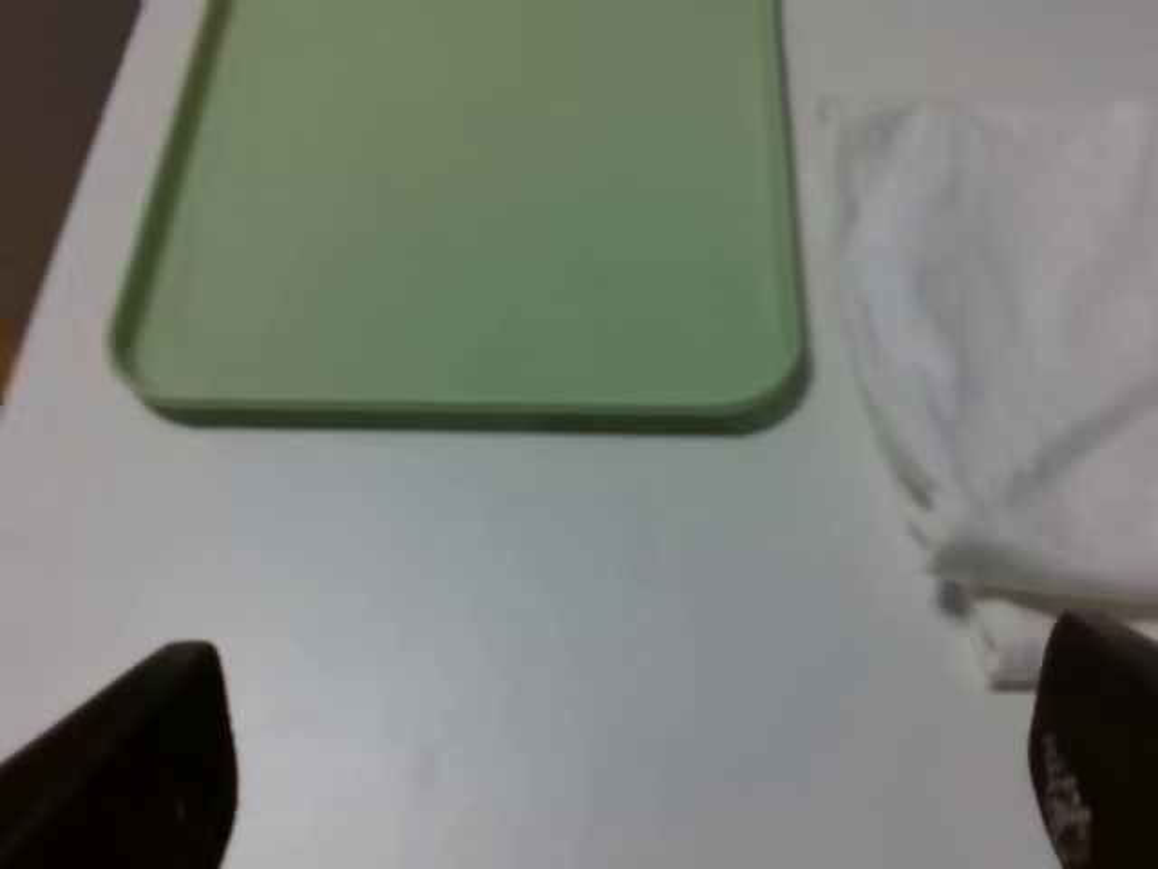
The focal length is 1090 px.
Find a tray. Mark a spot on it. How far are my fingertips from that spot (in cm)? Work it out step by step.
Where the fingertips would meet: at (623, 711), depth ≈ 12.4 cm
Tray: at (471, 201), depth ≈ 43.8 cm
Forward = object depth - fingertip depth = 43.8 - 12.4 = 31.4 cm
Right of the fingertips ≈ -5.2 cm
Down from the fingertips ≈ -12.6 cm
Straight-line distance = sqrt(forward^2 + right^2 + down^2) = sqrt(31.4^2 + (-5.2)^2 + (-12.6)^2) = 34.2 cm
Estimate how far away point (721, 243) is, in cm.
42.2
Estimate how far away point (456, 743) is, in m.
0.333
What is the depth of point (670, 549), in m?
0.362
